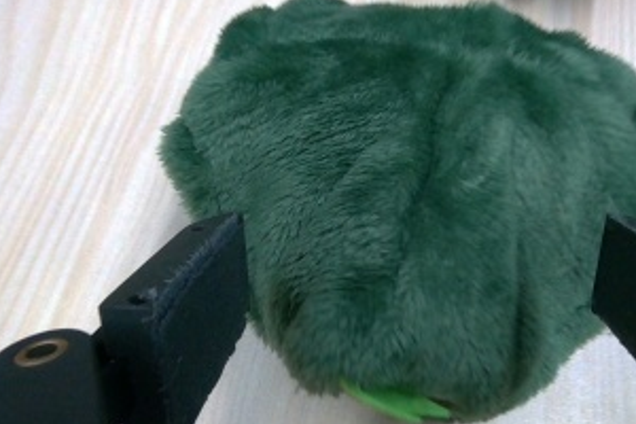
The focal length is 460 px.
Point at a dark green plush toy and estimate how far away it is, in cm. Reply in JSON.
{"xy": [422, 140], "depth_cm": 11.1}
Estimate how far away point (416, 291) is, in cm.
9.8
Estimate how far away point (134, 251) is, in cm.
18.1
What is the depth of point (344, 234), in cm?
10.2
